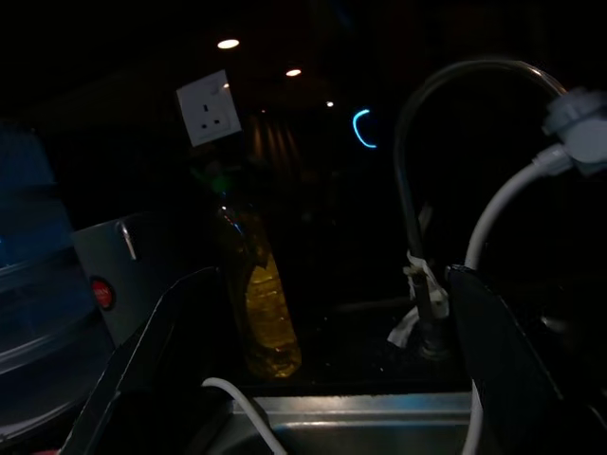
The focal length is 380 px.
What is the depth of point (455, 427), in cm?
37.2
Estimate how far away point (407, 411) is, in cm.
39.7
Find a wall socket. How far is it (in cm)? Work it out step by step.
Pixel: (210, 114)
Opposite edges: (199, 80), (218, 137)
Size in the image = sqrt((218 - 199)**2 + (137 - 80)**2) = 60 px
Real size ~ 8.0 cm
Depth = focal length * real size / size in the image = 380 * 8.0 / 60 = 50.7 cm
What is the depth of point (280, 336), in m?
0.480
